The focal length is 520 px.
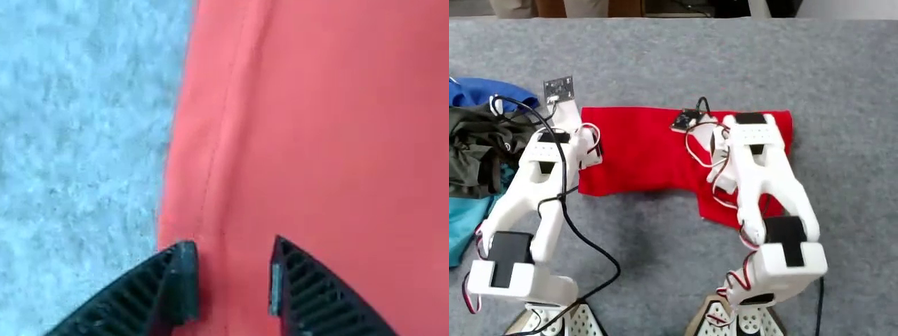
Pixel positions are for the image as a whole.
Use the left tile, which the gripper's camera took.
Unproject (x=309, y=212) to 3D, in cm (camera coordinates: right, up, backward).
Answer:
(2.2, -1.2, -13.6)

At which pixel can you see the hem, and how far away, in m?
(209, 133), 0.133 m

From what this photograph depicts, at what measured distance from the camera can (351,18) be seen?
135 mm

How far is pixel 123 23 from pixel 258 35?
35 millimetres

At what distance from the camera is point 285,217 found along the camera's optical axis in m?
0.136

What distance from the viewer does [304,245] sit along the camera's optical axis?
13.6cm

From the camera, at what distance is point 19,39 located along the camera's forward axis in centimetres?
13.3

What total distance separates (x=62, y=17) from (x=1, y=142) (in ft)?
0.117

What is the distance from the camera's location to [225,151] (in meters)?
0.132

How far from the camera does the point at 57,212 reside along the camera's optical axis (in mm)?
136

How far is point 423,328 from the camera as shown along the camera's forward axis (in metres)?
0.139

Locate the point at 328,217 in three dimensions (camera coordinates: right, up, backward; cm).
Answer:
(2.7, -1.3, -13.7)

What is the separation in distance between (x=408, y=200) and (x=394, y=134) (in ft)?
0.059

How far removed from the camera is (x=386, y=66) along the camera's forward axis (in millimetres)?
137

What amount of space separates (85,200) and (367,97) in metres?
0.079
